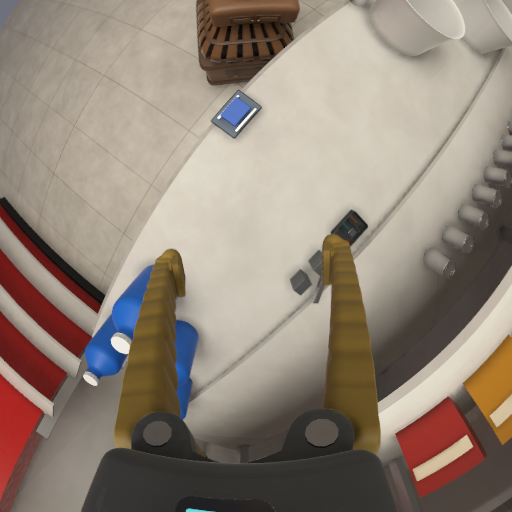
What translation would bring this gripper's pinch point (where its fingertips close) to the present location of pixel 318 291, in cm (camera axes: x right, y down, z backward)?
(22.2, 12.0, -54.7)

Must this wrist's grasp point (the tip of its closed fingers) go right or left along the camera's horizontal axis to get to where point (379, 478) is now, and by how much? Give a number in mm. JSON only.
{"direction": "right", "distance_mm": 29}

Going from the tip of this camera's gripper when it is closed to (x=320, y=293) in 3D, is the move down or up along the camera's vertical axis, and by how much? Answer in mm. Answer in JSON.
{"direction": "down", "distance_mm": 128}

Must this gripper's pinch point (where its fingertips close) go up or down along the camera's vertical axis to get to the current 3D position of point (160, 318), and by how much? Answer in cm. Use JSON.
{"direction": "down", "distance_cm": 3.0}

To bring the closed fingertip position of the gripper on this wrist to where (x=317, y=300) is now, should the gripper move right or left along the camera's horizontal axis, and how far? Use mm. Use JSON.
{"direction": "right", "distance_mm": 224}

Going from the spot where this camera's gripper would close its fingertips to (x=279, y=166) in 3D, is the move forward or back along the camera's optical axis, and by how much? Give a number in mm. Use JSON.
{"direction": "forward", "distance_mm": 476}

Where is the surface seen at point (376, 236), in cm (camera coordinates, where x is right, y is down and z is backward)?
(42.3, -6.8, -73.4)

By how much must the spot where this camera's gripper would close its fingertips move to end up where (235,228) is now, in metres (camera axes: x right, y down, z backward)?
(-0.066, -0.098, -0.553)

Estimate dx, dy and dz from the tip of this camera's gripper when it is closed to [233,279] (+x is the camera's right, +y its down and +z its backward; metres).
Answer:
(-0.080, 0.084, -0.629)

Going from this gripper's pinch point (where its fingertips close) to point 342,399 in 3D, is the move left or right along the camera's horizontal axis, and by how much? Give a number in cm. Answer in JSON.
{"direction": "right", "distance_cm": 3.1}

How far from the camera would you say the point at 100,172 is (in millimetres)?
1384

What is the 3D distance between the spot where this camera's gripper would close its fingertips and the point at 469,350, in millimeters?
488

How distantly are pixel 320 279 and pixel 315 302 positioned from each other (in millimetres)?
95

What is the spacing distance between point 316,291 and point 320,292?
0.01 meters

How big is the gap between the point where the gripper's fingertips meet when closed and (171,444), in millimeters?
196

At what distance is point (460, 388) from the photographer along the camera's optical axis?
1.219 feet

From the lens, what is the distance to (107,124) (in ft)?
4.10

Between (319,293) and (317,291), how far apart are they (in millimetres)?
12

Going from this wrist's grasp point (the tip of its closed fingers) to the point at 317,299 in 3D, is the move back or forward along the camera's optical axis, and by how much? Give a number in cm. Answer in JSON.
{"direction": "forward", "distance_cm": 56.3}

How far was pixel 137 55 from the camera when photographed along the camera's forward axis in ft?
3.46
